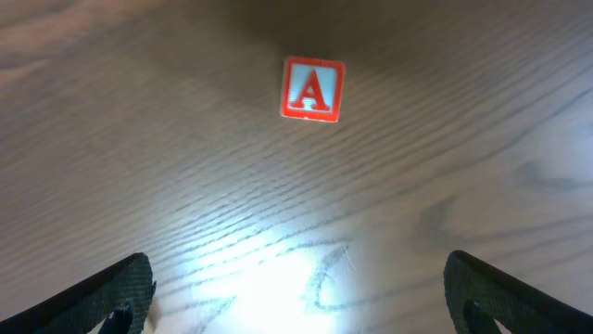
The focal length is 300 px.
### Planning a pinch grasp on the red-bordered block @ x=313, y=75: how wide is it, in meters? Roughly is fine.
0.03 meters

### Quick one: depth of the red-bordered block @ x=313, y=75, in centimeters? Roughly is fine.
15 centimeters

